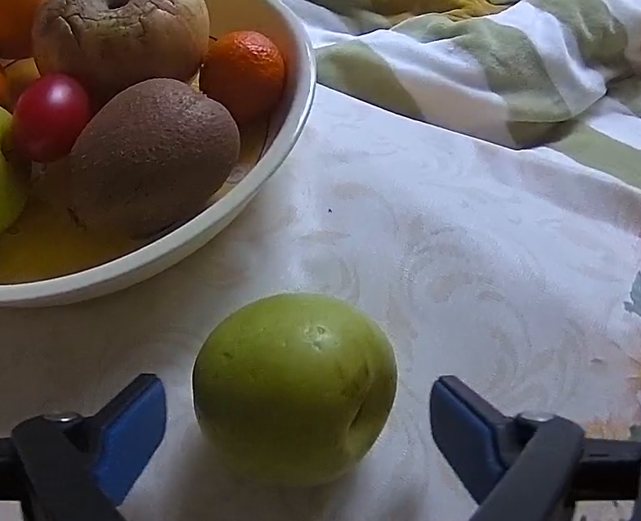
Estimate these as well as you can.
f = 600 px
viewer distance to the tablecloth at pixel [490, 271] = 20 centimetres
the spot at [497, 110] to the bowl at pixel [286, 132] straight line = 32 centimetres
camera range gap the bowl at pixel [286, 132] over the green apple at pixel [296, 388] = 7 centimetres
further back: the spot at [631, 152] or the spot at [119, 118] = The spot at [631, 152]
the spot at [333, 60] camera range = 45 centimetres
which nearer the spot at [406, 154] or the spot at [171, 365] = The spot at [171, 365]
